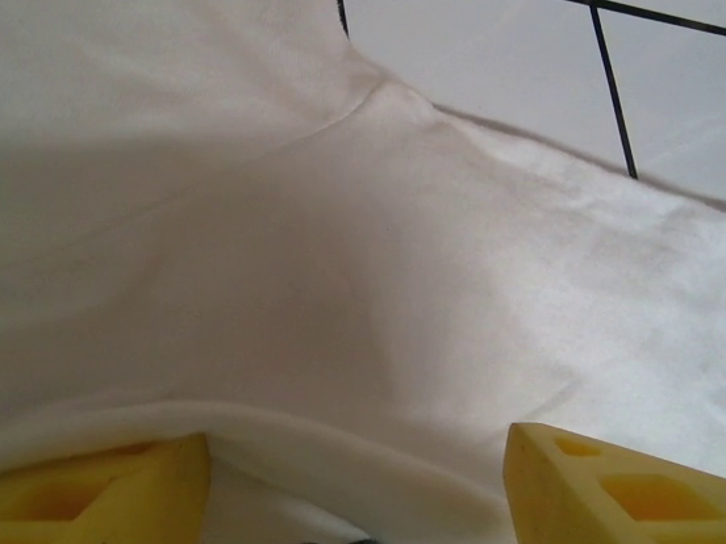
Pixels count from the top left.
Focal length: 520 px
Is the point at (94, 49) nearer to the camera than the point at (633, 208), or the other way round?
point at (94, 49)
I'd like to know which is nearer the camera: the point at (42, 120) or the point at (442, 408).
point at (42, 120)
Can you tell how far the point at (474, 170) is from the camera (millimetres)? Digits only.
139
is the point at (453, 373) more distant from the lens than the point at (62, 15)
yes
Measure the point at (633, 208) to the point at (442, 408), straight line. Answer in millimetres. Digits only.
96
